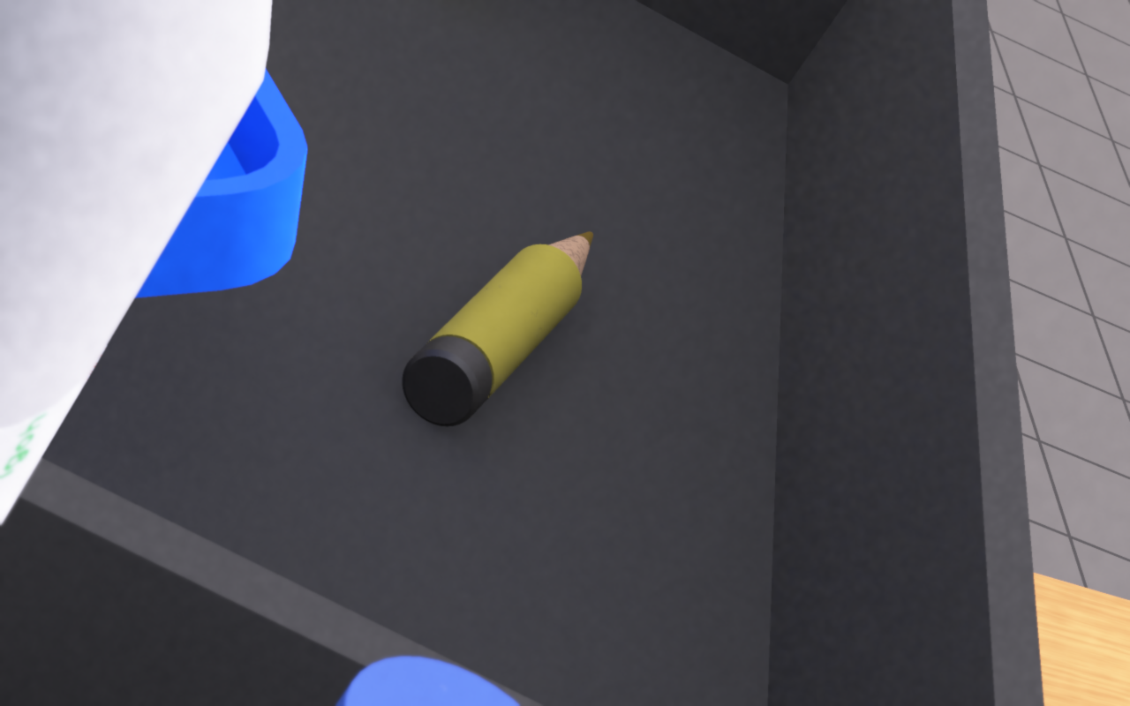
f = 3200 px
> Of the two, the spot at (619,452) and the spot at (950,602), which is closest to the camera?
[a] the spot at (619,452) [b] the spot at (950,602)
b
> the marker at (495,331) further from lens than the spot at (4,647)
[a] Yes [b] No
a
> Which sits in front relative to the camera, the spot at (679,192) or the spot at (252,536)?
[a] the spot at (252,536) [b] the spot at (679,192)
a
> please estimate depth for the spot at (1000,48)
[a] 0.92 m [b] 0.10 m [c] 0.44 m [d] 0.21 m
a
> Please report the distance between the lens and the spot at (951,362).
[a] 1.11 m [b] 0.61 m [c] 0.18 m [d] 0.33 m
b
